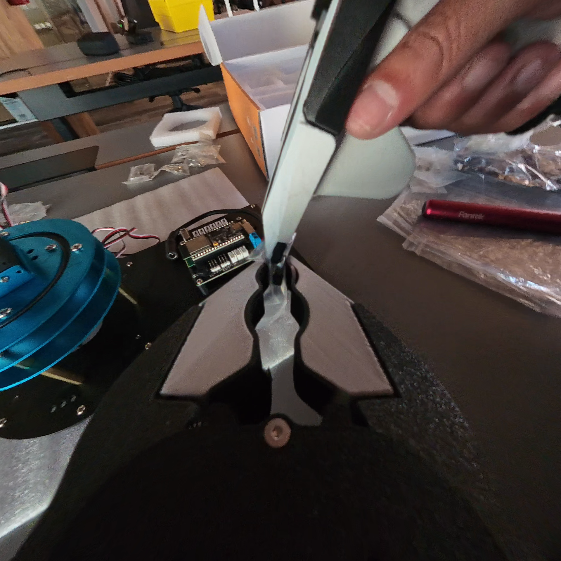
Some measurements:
- Depth order question: does the surface at (382, 479) come after the surface at (46, 5) going away from the camera?
(A) No (B) Yes
- (A) No
- Tell me how far into the scene the surface at (363, 151) sits, measured from the camera.
(A) 5.0 centimeters (B) 2.5 centimeters (C) 9.9 centimeters (D) 1.3 centimeters
- (C) 9.9 centimeters
- Checking: how far is the surface at (551, 177) from my camera right now?
(A) 52.5 centimeters (B) 26.6 centimeters
- (B) 26.6 centimeters
